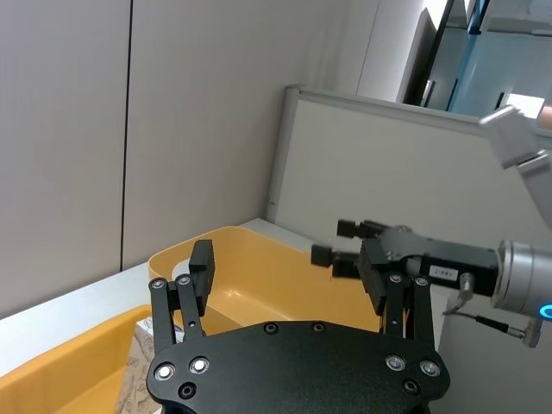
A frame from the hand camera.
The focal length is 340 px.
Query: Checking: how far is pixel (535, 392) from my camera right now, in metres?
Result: 0.631 metres
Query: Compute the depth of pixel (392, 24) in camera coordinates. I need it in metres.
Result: 1.026 metres
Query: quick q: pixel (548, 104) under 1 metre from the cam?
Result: nope
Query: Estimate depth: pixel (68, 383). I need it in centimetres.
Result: 34.0 centimetres
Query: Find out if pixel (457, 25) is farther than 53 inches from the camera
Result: yep
